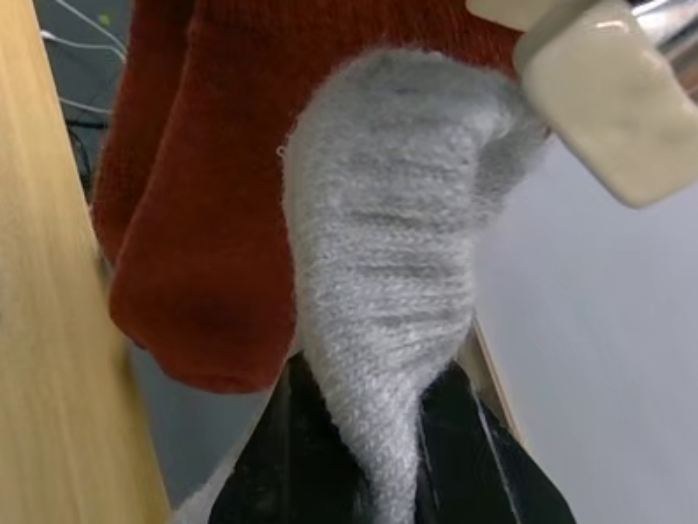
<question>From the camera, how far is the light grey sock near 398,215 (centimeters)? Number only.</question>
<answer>6.9</answer>
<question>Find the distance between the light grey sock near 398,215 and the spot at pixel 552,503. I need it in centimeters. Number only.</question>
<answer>3.1</answer>
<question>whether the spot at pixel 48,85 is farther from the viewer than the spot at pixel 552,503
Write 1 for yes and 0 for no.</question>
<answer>1</answer>
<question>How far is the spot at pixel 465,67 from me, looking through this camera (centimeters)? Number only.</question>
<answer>7.3</answer>
